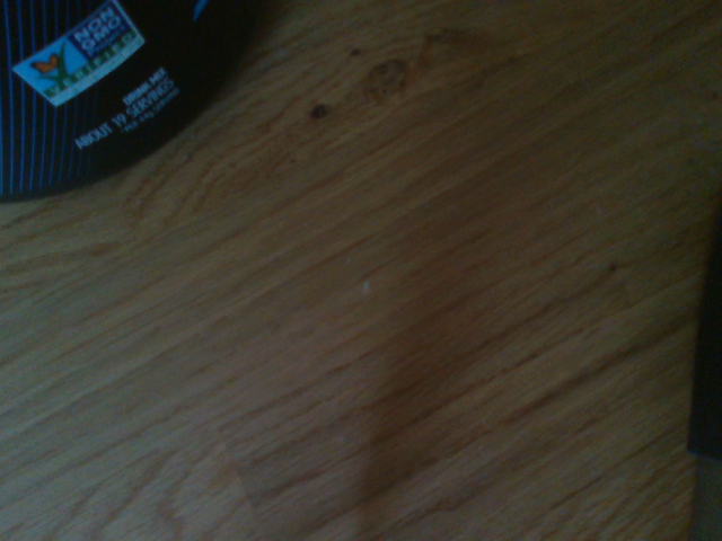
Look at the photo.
Taking depth into account, what's the distance between the black jar at pixel 79,91 and the surface at 480,340?
10.0 cm
From this vantage point, how far off is the surface at 440,68?
17.4 cm
Depth estimate for the black jar at pixel 79,91, please.
12.6 cm
Along the viewing direction, how far away is the surface at 641,309?
16.2 cm
What depth does the camera see the surface at 572,300 at?
16.2 cm
Give the depth of the surface at 615,267 relative to the camera.
16.4 cm
In this picture, how far from the camera is the surface at 258,489?
15.6 cm
What's the depth of the surface at 480,340 in this frame?
16.1 cm
